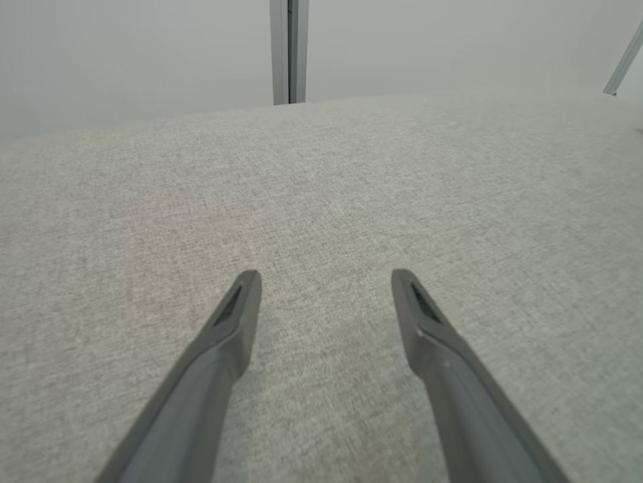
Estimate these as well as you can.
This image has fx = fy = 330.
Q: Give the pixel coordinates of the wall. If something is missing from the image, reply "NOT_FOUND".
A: column 106, row 54
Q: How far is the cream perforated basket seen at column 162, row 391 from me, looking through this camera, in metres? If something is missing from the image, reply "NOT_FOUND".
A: NOT_FOUND
